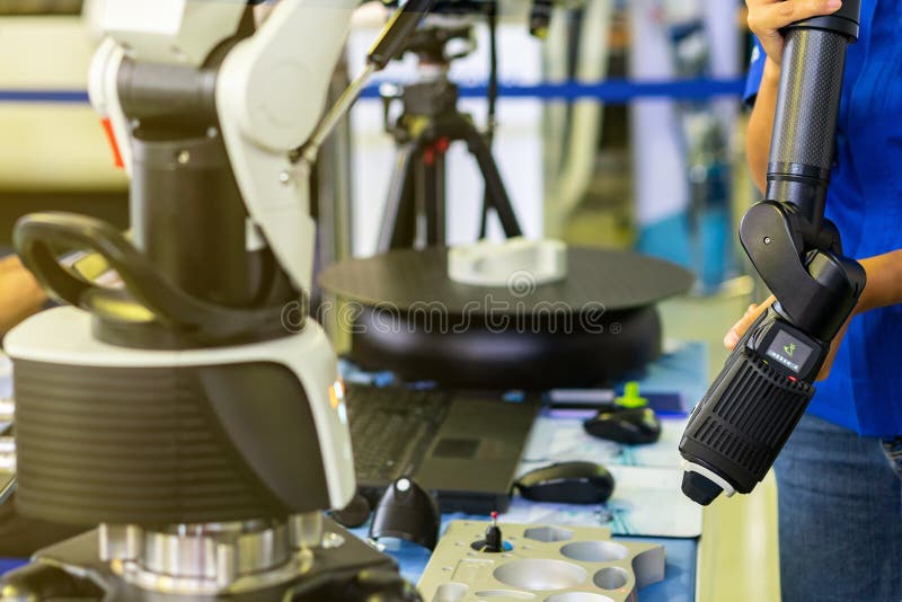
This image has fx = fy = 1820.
closer one (the white plastic casing located at (288, 351), the laptop keyboard located at (392, 428)): the white plastic casing
closer: pixel (201, 481) or the laptop computer located at (440, 443): pixel (201, 481)
3D dist the laptop computer located at (440, 443) to the black mouse located at (567, 484): 0.22 metres
the white plastic casing located at (288, 351) distance from the laptop keyboard located at (392, 428): 0.76 metres
nearer the camera, the black mouse located at (567, 484) or pixel (501, 273): the black mouse located at (567, 484)
pixel (189, 336) depth from viewpoint: 1.46 metres
3D dist pixel (501, 273) to pixel (189, 336): 1.04 metres
distance between pixel (292, 397) and pixel (201, 481): 0.10 metres
